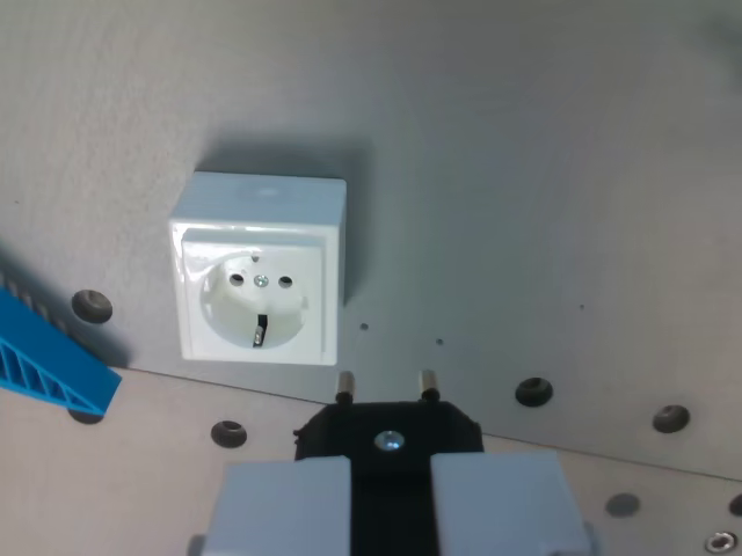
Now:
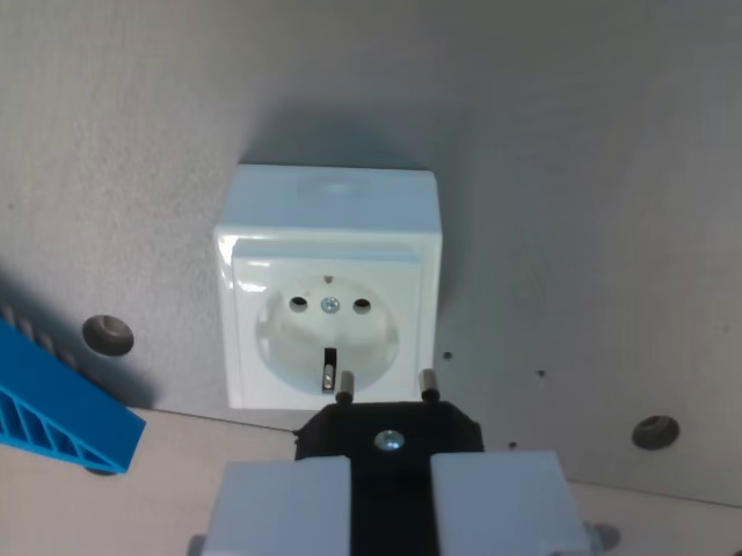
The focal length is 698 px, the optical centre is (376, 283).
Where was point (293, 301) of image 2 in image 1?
[233, 277]
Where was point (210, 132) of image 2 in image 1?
[172, 147]
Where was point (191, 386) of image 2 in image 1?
[159, 349]
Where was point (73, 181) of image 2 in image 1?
[66, 183]
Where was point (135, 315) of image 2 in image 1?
[113, 290]
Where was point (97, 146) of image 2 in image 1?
[85, 156]
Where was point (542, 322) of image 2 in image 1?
[437, 300]
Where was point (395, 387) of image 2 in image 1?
[309, 343]
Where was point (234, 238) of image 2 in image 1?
[185, 227]
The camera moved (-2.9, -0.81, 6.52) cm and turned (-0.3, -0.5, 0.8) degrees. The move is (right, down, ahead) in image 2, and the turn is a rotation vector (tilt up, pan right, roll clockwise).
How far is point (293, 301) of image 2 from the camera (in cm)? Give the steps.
Match in image 1: (233, 277)
Lens distortion: small
Corrected for the turn = (233, 277) rotated by (0.3, 0.5, -0.8) degrees = (239, 275)
Shift in x = 239 - 293 = -54 px
Pixels from centre = 239 - 376 = -137 px
Depth = (focal length * move right - pixels from centre * move ahead) / shift = (698 * (-2.9) - (-137) * 6.52) / (-54) = (-2024.2 - (-893.24)) / (-54) = -1130.96 / (-54) = 20.9 cm
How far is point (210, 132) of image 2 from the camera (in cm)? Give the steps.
Match in image 1: (172, 147)
Lens distortion: small
Corrected for the turn = (172, 147) rotated by (0.3, 0.5, -0.8) degrees = (176, 146)
Shift in x = 176 - 210 = -34 px
Pixels from centre = 176 - 376 = -200 px
Depth = (focal length * move right - pixels from centre * move ahead) / shift = (698 * (-2.9) - (-200) * 6.52) / (-34) = (-2024.2 - (-1304)) / (-34) = -720.2 / (-34) = 21.2 cm
